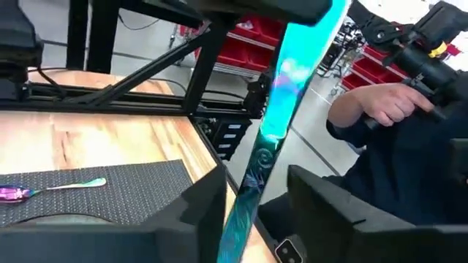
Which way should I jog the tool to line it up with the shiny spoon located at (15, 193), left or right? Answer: Left
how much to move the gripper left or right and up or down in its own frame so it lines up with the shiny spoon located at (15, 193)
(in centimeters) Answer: 30.8 cm left; 12.8 cm down
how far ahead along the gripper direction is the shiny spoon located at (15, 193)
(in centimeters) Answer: 17.2 cm
